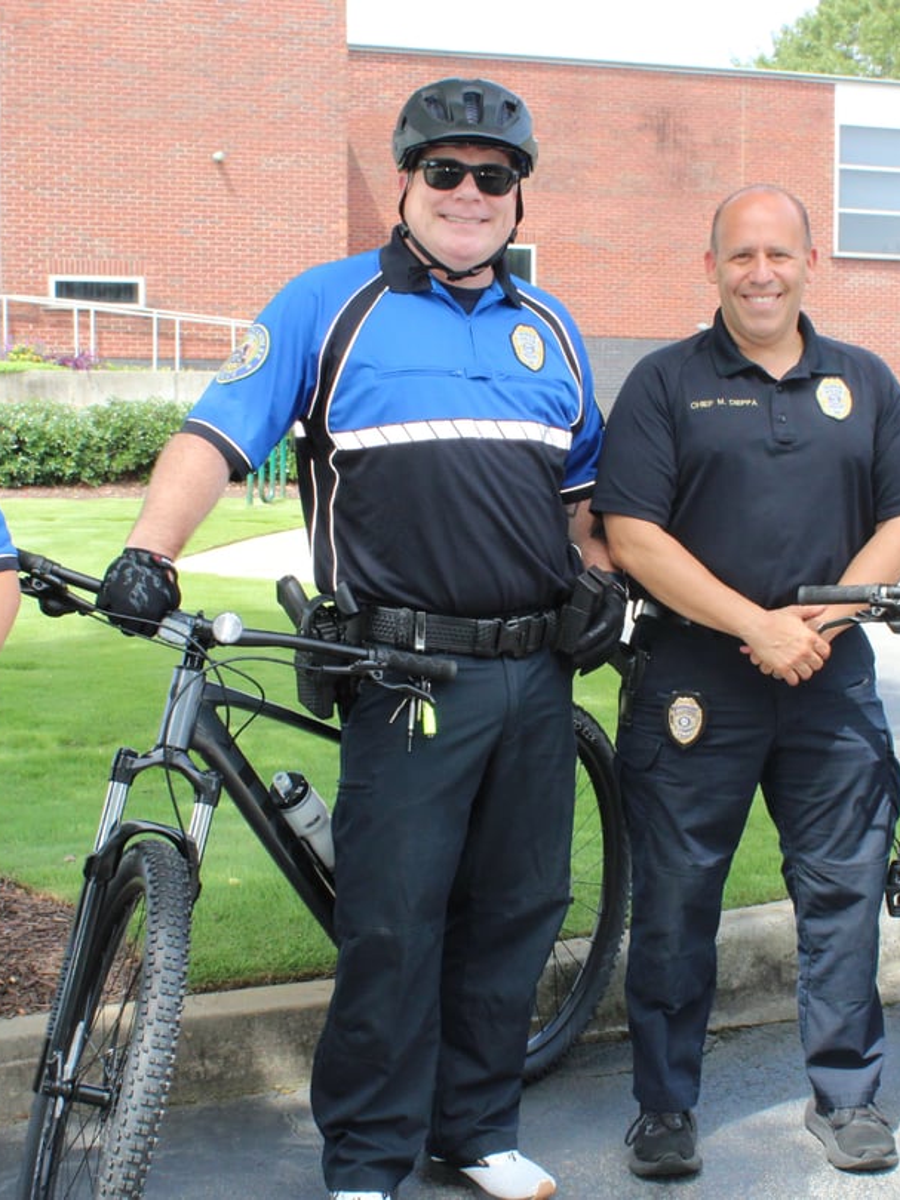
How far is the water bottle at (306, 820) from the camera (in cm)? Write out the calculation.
Edges: (273, 776), (334, 865)
True size ≈ 23.6 cm
Apparent size = √((334 - 273)² + (865 - 776)²) = 108 px
Focal length ≈ 1870 px
Depth = focal length × true size / apparent size = 1870 × 23.6 / 108 = 408.6 cm
